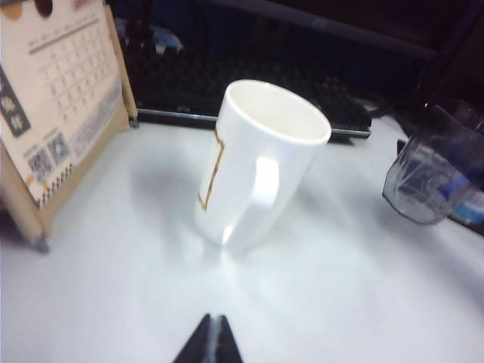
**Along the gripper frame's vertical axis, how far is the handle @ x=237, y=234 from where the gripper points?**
72 mm down

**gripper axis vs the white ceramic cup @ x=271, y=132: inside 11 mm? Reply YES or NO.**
NO

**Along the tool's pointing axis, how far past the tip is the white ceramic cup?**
142 mm

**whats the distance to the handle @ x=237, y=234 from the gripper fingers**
150 mm

